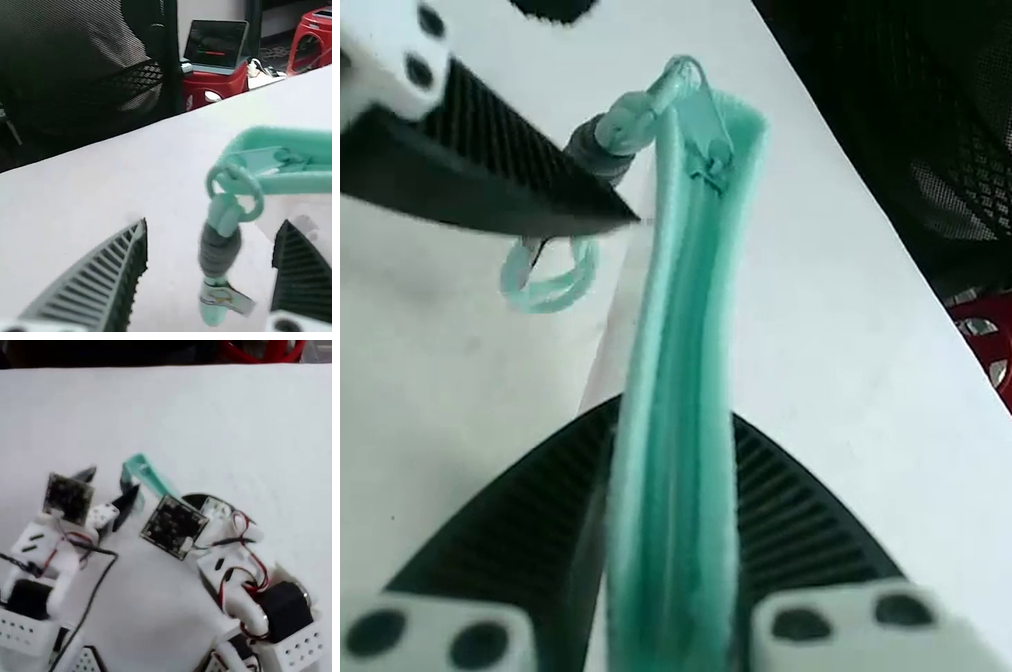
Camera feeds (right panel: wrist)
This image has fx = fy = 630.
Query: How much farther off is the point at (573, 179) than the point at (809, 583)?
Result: 2.5 inches.
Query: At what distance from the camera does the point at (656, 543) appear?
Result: 4.1 inches.
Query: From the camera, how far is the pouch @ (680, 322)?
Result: 4.8 inches.
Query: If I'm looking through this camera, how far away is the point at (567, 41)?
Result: 14.8 inches.
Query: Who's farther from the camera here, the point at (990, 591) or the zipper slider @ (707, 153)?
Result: The point at (990, 591).
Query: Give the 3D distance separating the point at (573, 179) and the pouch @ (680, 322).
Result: 2.0 inches.
